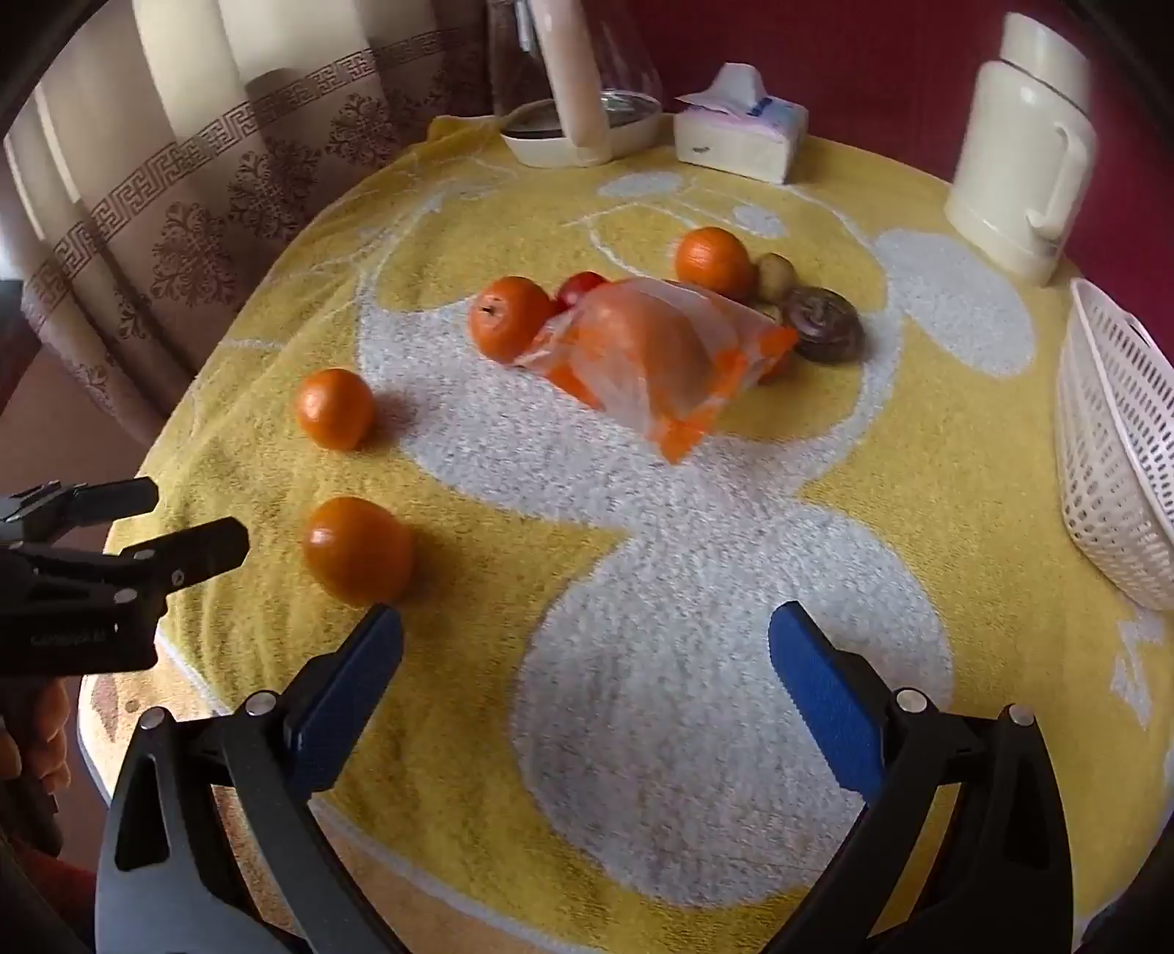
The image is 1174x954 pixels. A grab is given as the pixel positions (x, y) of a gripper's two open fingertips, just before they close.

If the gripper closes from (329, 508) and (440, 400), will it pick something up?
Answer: No

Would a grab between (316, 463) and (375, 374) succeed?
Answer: Yes

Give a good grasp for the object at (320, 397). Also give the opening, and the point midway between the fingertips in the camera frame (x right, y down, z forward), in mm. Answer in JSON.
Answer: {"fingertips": [[296, 459], [388, 374]], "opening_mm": 56, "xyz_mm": [-104, -28, 175]}

